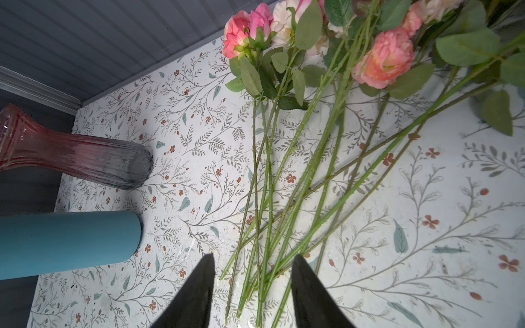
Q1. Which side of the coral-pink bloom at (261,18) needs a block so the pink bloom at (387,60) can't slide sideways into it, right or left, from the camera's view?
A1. right

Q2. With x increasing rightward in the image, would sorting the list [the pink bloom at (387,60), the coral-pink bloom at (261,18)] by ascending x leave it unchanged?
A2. no

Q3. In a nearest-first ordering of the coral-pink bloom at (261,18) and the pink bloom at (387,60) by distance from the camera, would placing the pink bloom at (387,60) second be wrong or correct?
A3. wrong

